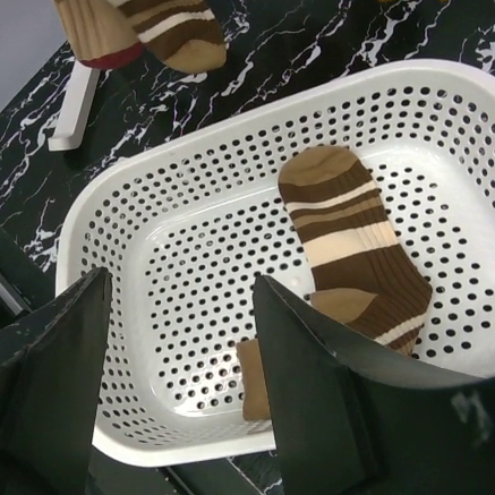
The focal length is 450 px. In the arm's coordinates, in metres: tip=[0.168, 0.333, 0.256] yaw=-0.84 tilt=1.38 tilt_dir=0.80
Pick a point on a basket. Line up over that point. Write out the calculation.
Basket: pixel (269, 121)
Going straight down, the gripper lands at: (292, 387)
Error right in the image ~ 0.018 m, ignoring height (the point only appears left of the landing spot because of the viewpoint)
Error up in the image ~ 0.196 m
Image right, in the arm's axes = (cos(yaw), sin(yaw)) = (cos(-0.84), sin(-0.84)) = (0.667, -0.745)
Image up, in the arm's axes = (-sin(yaw), cos(yaw)) = (0.745, 0.667)
Move = error right * image right + error up * image up = 0.018 * (0.667, -0.745) + 0.196 * (0.745, 0.667) = (0.158, 0.117) m
Goal = tip + move = (0.168, 0.333) + (0.158, 0.117) = (0.326, 0.450) m
Distance to move = sqrt(0.158**2 + 0.117**2) = 0.197 m
Lined up already (within 0.02 m)? 0.197 >= 0.02, so no
